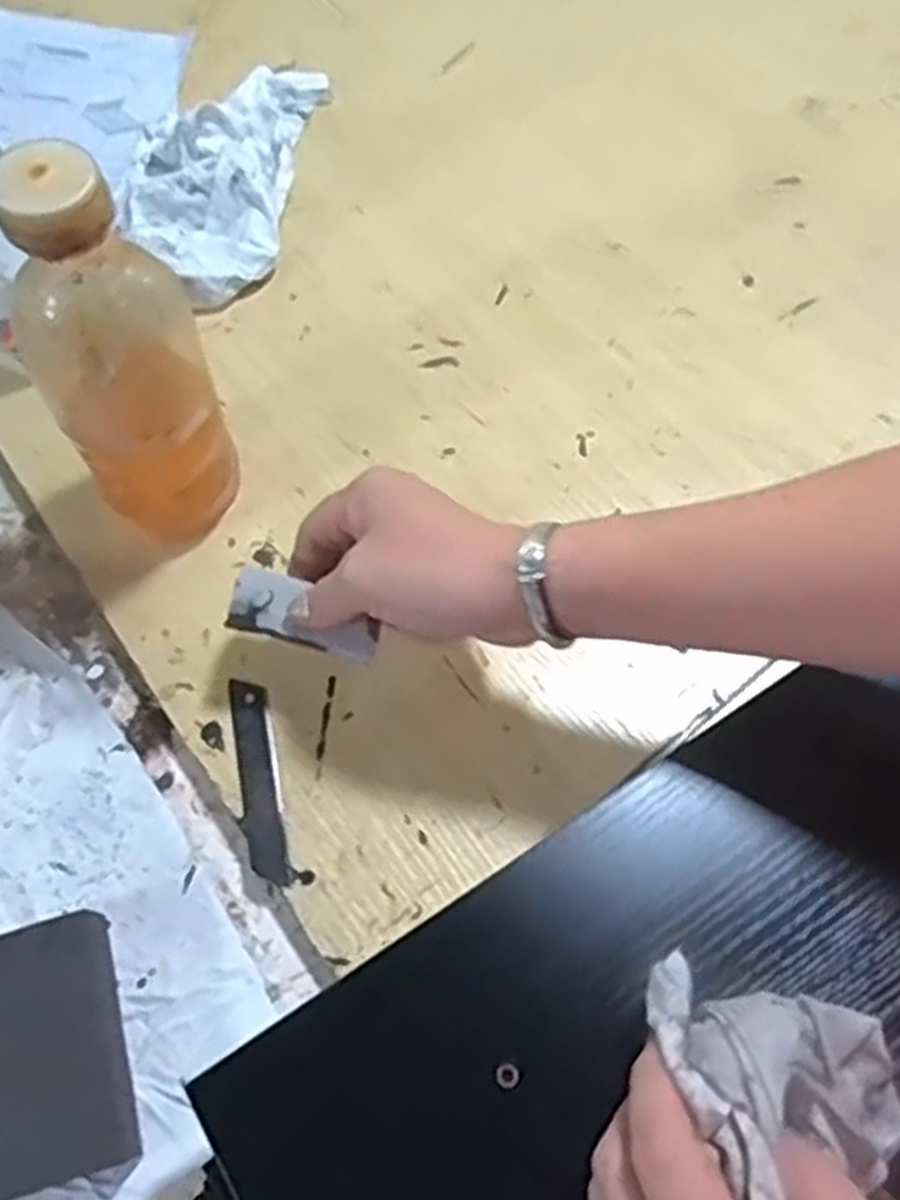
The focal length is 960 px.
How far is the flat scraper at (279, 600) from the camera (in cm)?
43.3
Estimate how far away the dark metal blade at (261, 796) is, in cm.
45.0
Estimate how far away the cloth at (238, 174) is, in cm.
60.3
